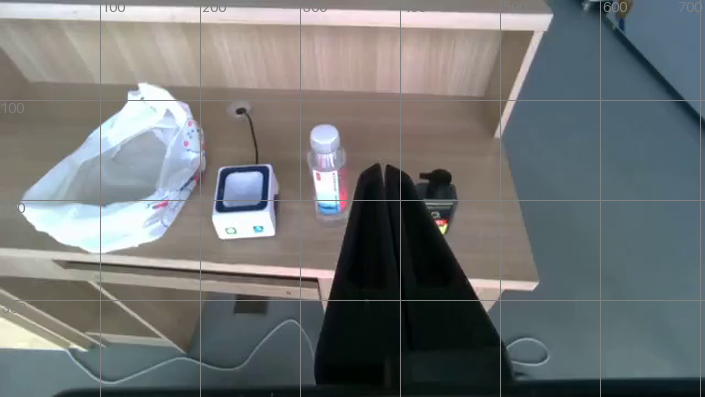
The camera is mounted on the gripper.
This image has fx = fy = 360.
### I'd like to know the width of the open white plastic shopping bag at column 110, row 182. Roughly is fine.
31 cm

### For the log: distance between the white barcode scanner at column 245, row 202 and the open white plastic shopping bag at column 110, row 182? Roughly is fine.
30 cm

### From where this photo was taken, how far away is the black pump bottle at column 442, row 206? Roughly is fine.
56 cm

